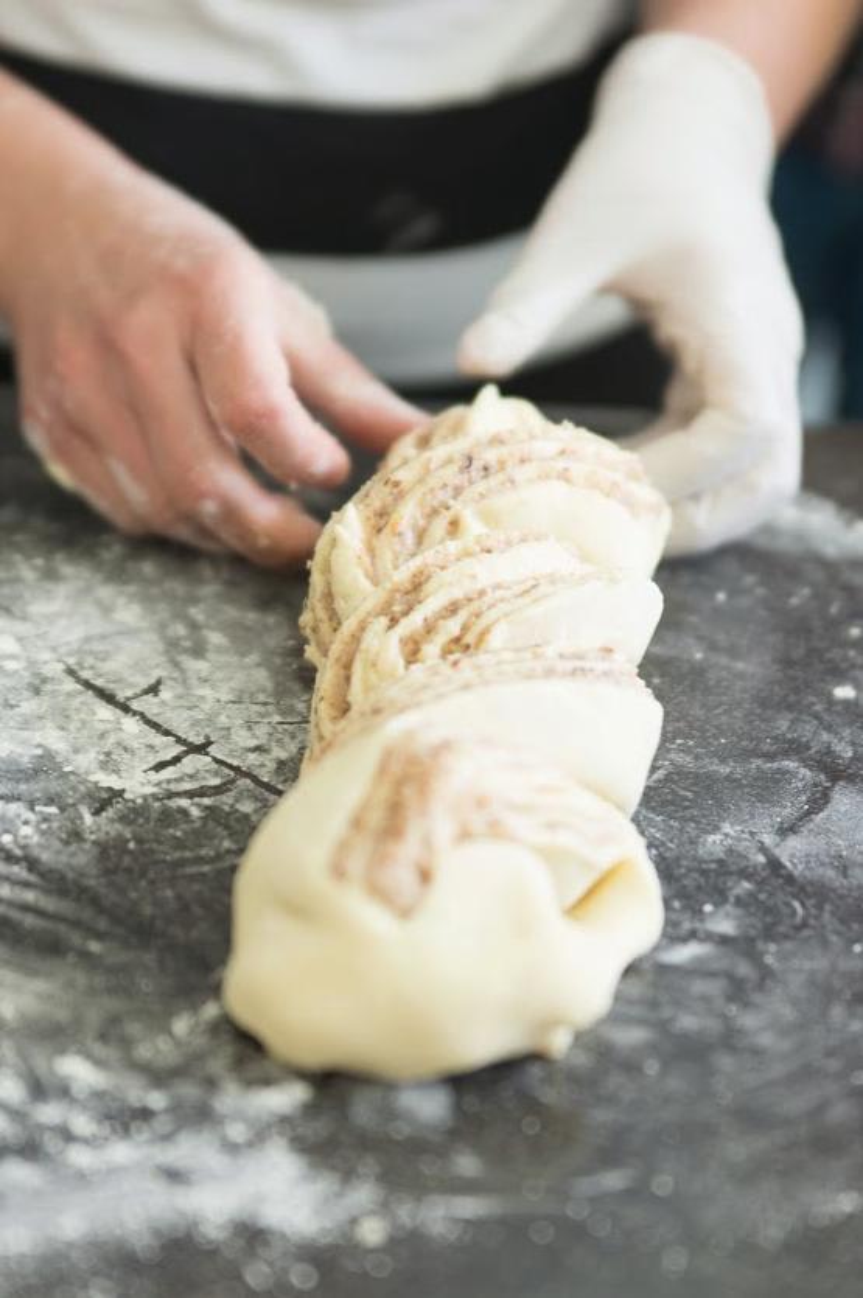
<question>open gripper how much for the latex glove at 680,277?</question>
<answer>10.4cm</answer>
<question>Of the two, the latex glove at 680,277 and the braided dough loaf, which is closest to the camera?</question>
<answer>the braided dough loaf</answer>
